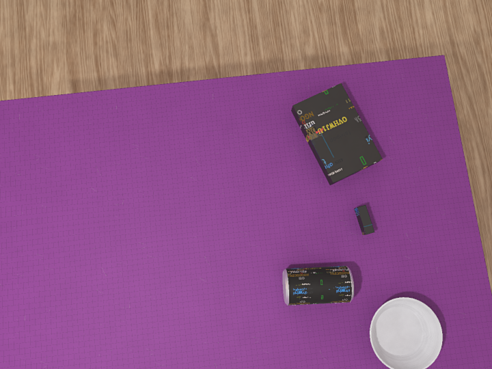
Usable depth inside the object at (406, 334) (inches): 1.4
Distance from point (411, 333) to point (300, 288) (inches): 9.5
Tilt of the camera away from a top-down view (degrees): 9
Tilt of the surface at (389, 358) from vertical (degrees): 30
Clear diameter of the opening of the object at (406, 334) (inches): 5.0
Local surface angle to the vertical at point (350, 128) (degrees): 90
